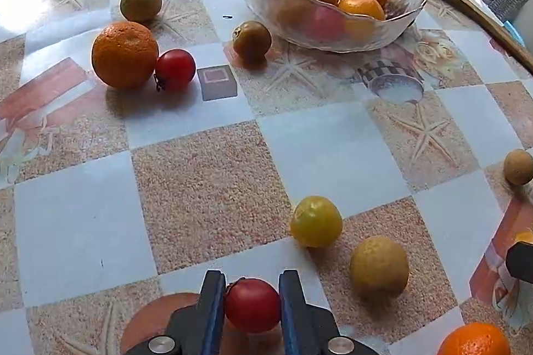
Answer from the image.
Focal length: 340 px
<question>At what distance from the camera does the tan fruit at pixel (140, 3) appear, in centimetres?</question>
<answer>roughly 18.2 cm</answer>
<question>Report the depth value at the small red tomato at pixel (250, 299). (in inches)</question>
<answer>roughly 4.3 in</answer>
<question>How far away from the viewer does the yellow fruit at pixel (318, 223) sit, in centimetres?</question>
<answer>roughly 13.6 cm</answer>
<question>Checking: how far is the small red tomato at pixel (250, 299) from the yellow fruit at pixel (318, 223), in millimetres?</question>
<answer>roughly 45 mm</answer>
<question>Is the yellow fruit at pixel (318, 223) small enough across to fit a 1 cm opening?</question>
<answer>no</answer>
